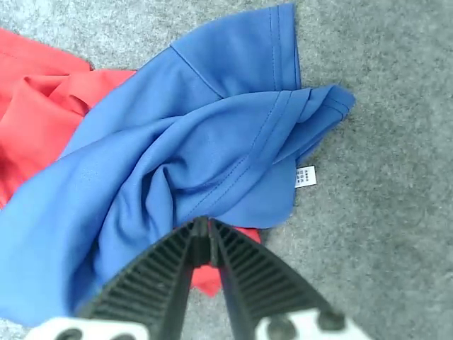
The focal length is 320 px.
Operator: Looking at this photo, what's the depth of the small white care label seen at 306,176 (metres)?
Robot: approximately 0.235 m
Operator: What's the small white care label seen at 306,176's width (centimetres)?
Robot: approximately 1.4 cm
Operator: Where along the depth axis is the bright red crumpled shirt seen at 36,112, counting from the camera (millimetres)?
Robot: approximately 222 mm
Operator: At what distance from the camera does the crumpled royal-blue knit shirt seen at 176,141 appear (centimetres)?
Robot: approximately 19.7 cm
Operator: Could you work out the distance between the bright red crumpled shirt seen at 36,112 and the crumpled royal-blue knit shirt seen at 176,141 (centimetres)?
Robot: approximately 10.6 cm
